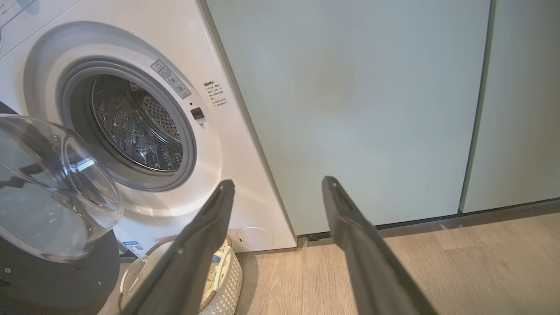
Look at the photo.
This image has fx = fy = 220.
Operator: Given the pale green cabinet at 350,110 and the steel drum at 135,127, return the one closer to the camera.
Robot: The pale green cabinet.
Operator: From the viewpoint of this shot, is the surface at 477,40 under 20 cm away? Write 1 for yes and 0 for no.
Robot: 0
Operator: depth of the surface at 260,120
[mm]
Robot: 419 mm.
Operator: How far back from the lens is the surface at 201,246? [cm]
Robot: 7.2 cm.
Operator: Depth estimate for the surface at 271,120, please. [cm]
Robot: 41.9 cm.
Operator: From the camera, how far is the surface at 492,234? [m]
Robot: 0.530 m.
